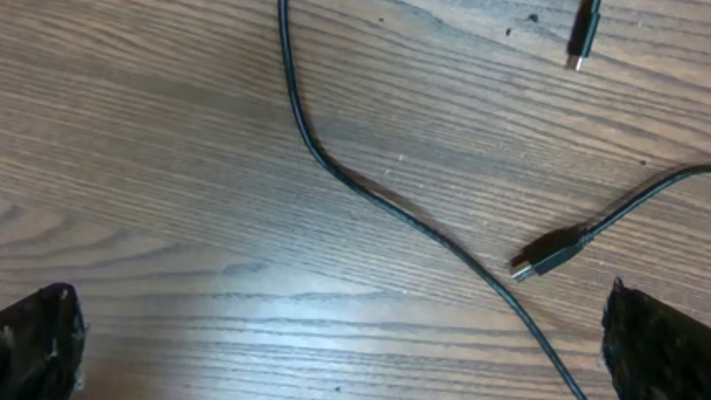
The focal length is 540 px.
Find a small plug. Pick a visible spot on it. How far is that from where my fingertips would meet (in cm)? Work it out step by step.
Where the fingertips would meet: at (344, 314), depth ≈ 9.5 cm
Small plug: at (551, 252), depth ≈ 29.6 cm
Ahead = object depth − fingertip depth = 29.6 − 9.5 = 20.1 cm
Right of the fingertips ≈ 11.3 cm
Down from the fingertips ≈ 3.7 cm
Total distance = √(ahead² + right² + down²) = √(20.1² + 11.3² + 3.7²) = 23.4 cm
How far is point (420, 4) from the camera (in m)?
0.27
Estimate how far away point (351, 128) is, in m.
0.29
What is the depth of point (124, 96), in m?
0.29
